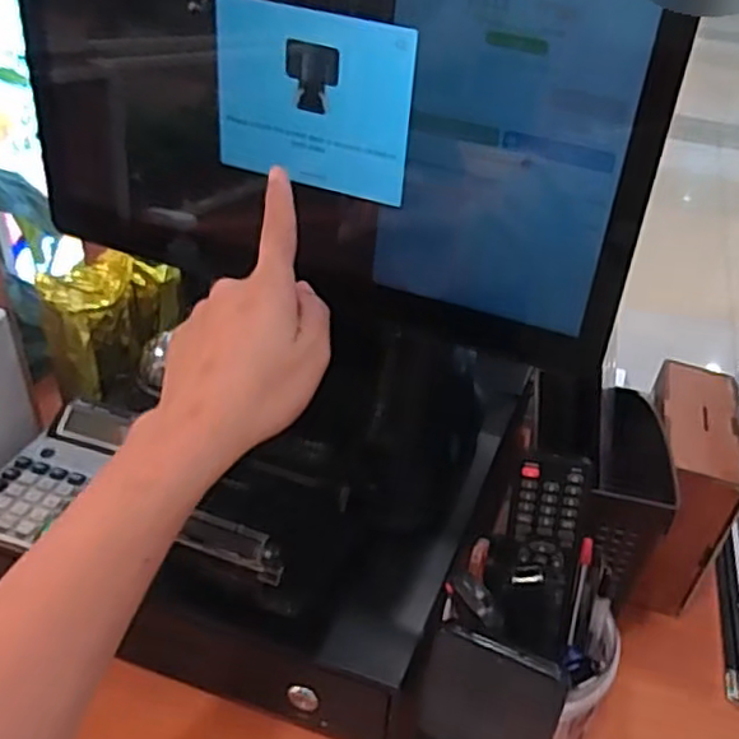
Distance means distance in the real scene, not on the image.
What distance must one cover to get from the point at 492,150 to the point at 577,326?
0.352ft

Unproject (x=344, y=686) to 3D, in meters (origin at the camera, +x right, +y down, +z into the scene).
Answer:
(-0.014, 0.205, 0.493)

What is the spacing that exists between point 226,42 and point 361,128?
86mm

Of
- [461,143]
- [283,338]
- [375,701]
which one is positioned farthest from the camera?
[375,701]

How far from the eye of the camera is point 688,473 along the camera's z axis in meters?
0.55

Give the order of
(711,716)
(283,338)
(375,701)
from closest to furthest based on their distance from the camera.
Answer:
(283,338) < (375,701) < (711,716)

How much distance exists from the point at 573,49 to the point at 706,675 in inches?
18.79

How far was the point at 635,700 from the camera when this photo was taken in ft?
1.80

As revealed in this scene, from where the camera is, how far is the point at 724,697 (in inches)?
21.91

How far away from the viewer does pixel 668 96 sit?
0.35 meters

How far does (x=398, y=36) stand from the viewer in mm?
387

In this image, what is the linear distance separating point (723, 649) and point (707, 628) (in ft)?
0.06

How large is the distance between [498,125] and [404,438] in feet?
0.73

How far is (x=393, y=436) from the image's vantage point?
1.721 feet

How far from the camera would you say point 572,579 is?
0.51 m

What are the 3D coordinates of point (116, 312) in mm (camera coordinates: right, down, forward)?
(-211, -48, 671)

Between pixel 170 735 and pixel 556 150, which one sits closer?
pixel 556 150

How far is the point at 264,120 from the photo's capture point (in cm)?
43.9

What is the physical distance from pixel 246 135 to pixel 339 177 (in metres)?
0.06

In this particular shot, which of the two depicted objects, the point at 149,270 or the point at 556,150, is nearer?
the point at 556,150

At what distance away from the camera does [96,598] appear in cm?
30.6

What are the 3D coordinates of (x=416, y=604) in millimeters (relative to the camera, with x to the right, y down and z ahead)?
(34, 164, 528)

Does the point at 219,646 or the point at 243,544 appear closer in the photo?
the point at 243,544
